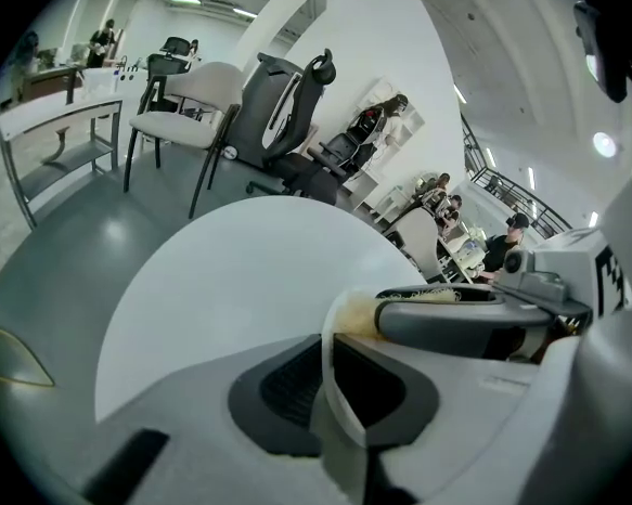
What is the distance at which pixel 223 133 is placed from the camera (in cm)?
72.0

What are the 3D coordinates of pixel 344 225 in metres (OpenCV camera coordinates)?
(0.045, -0.043, 0.259)

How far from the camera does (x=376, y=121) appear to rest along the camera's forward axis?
1387 millimetres

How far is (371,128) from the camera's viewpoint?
4.708ft

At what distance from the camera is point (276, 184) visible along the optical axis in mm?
1557

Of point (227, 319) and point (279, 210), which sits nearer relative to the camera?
point (227, 319)

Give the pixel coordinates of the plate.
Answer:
(339,415)

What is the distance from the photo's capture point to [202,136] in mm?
590

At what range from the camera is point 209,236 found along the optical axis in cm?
11.9

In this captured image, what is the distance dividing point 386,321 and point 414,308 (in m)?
0.021

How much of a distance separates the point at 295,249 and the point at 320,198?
0.931 metres

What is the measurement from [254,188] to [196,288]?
1.405m

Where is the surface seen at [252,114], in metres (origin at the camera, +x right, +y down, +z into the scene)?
(-0.573, -1.214, 1.159)

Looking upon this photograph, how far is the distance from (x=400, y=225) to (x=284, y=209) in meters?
0.804

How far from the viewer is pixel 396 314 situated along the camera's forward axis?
0.094 meters

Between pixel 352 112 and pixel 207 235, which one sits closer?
pixel 207 235

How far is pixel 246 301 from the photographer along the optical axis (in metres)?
0.107

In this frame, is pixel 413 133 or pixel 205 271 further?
pixel 413 133
